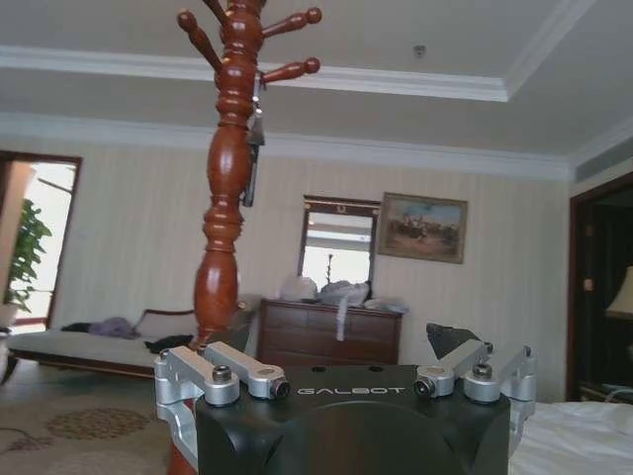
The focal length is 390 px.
Query: Depth ordering question: the coat stand at (228, 169) in front of the spot at (383, 223) relative to the camera? Yes or no?
Result: yes
Query: Please estimate how far the coat stand at (228, 169) lies from the spot at (23, 272). Use m.
Result: 5.6 m
Query: What's nearer the camera in this picture, the spot at (230, 177) or the spot at (90, 394)?
Result: the spot at (230, 177)
Query: I need to know: is the spot at (387, 91) nearer the camera than the spot at (23, 272) is? Yes or no?
Result: yes
Query: Which one is farther, camera-wise: the spot at (425, 76) or the spot at (45, 87)?
Result: the spot at (45, 87)
